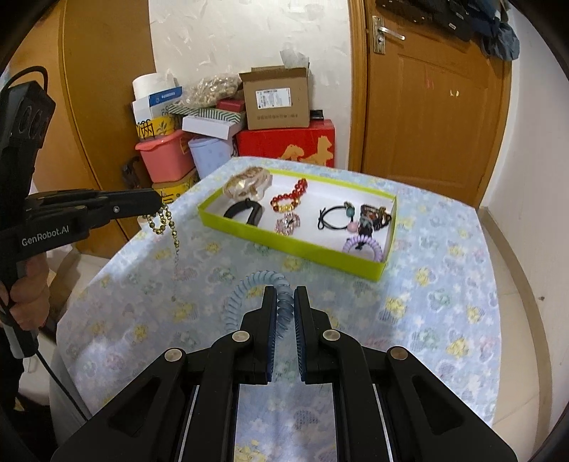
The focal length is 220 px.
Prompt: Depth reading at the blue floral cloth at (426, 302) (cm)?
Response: 20.8

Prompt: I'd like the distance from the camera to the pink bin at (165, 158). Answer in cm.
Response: 76.7

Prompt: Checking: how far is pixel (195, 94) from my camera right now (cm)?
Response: 62.8

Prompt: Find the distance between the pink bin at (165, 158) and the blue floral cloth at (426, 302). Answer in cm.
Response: 95.2

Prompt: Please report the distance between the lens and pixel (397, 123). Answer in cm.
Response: 79.5

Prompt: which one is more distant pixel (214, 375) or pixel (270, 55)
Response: pixel (270, 55)

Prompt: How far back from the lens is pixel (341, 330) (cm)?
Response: 20.3

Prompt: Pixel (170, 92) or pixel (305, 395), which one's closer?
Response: pixel (305, 395)

